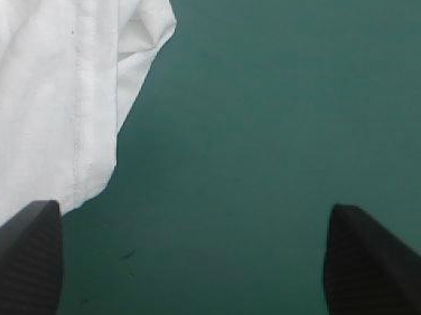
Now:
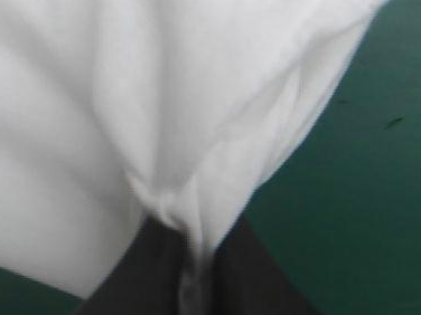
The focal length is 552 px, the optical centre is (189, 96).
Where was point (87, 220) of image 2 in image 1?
out of view
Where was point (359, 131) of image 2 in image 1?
out of view
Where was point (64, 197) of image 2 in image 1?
out of view
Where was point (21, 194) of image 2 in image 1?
out of view
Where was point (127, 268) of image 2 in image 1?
on the gripper
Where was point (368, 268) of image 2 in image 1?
out of view
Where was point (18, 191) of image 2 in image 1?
out of view
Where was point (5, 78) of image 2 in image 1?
out of view
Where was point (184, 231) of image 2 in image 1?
on the gripper
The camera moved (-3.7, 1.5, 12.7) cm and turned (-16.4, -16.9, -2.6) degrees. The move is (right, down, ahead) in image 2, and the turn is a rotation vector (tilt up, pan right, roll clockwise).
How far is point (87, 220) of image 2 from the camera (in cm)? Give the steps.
In image 1: out of view, so can't triangulate
Estimated depth ~ 19.0 cm
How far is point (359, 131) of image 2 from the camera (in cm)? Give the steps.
In image 1: out of view, so can't triangulate
Estimated depth ~ 18.9 cm
